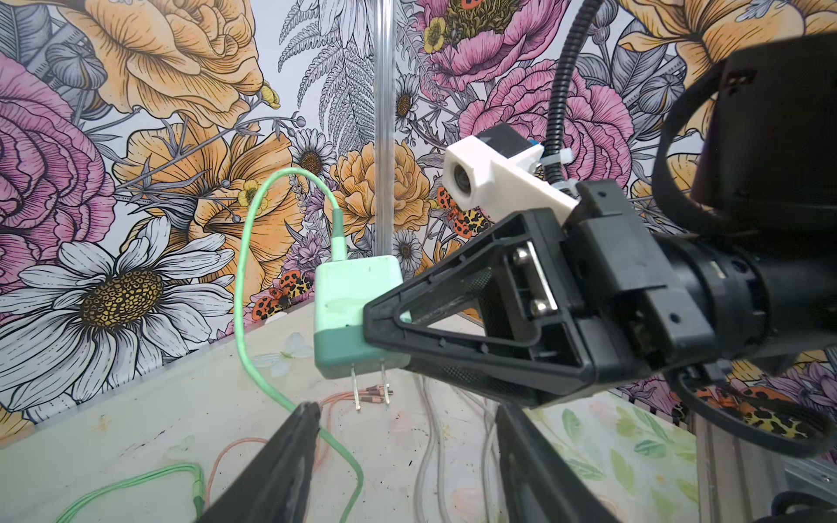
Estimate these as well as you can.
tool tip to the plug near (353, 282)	60mm
